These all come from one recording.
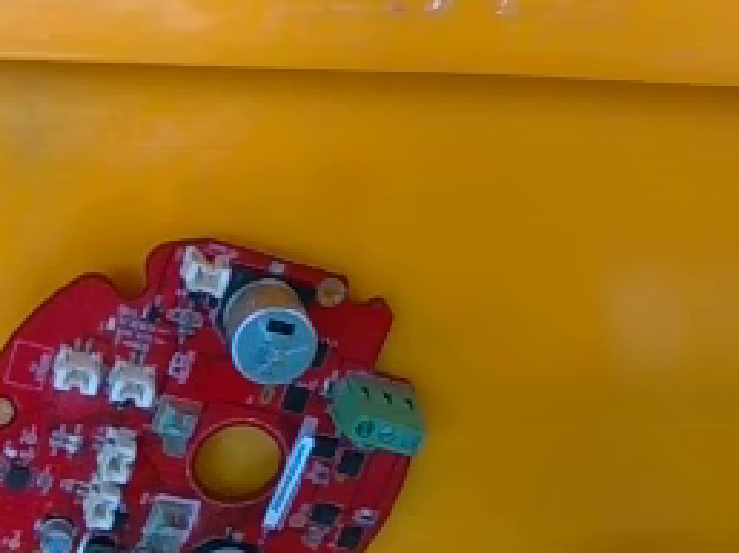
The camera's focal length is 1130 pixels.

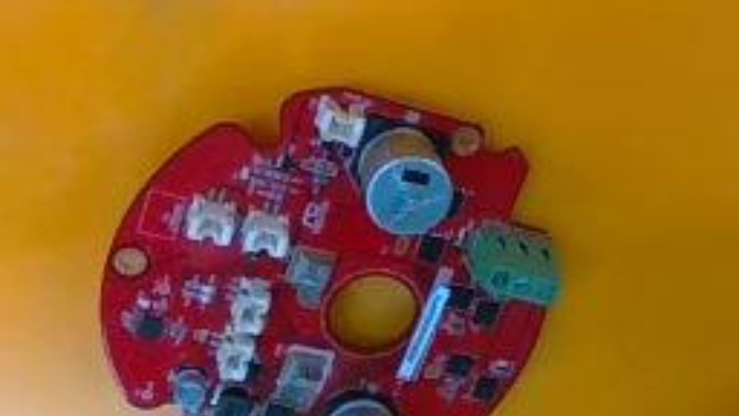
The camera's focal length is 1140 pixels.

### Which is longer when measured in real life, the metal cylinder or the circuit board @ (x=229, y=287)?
the circuit board

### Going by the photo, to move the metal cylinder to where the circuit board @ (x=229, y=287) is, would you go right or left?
left

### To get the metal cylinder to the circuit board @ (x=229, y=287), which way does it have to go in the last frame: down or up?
down

